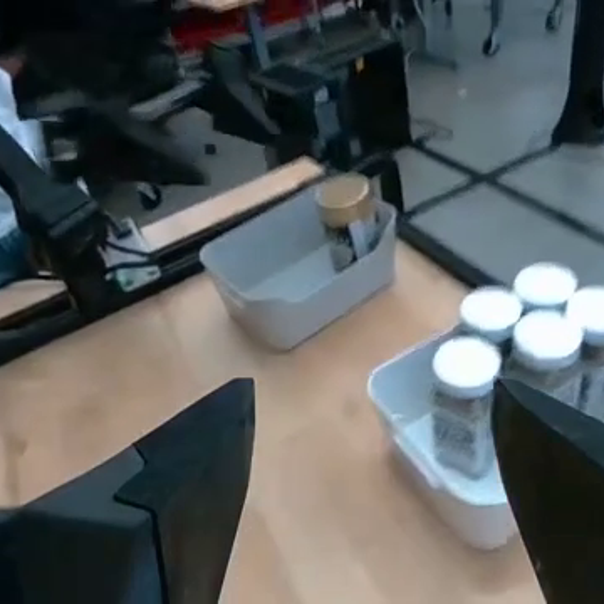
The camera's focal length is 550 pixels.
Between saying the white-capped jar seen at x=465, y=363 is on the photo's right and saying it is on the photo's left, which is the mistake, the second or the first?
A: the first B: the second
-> B: the second
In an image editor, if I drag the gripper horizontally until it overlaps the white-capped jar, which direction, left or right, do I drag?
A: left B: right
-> B: right
